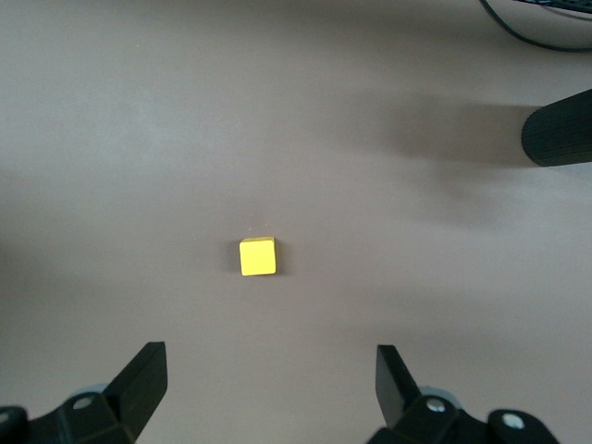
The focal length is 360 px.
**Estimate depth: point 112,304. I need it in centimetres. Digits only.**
57.9

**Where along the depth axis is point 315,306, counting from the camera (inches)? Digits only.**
22.9

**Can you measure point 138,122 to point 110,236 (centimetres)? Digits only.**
18.6

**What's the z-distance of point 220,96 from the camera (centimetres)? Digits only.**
55.7

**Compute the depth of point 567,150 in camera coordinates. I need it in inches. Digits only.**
18.4

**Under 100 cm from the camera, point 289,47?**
Yes.

